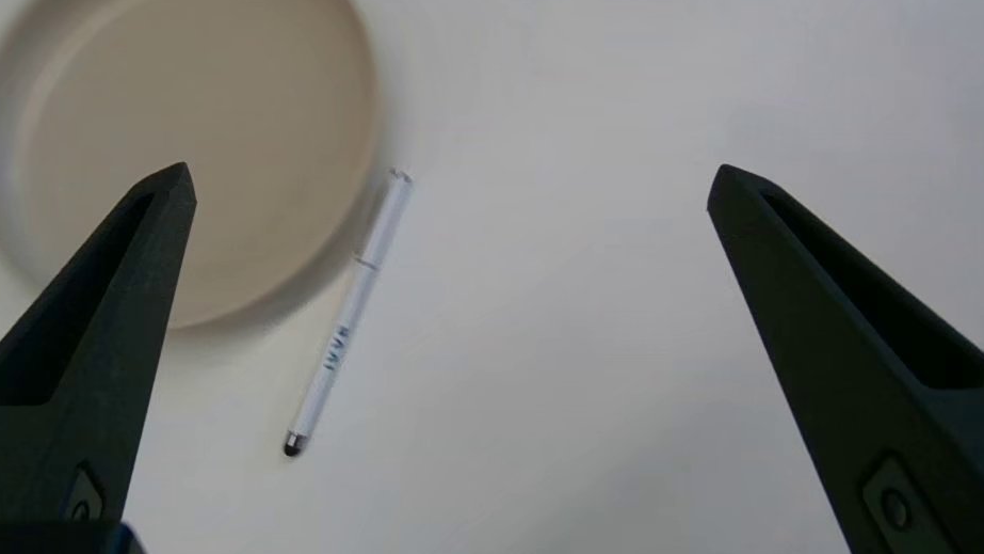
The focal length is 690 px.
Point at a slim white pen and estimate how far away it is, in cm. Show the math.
Position in the image: (369, 257)
Edges: (291, 456), (402, 172)
Span in the image = sqrt((402 - 291)^2 + (456 - 172)^2) = 305 px
Real span ≈ 14.0 cm
Depth = focal length * real span / span in the image = 690 * 14.0 / 305 = 31.7 cm
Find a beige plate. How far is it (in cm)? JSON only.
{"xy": [183, 54], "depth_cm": 35.7}
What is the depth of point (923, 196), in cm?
30.3
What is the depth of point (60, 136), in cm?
35.3
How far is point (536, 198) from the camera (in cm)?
32.4
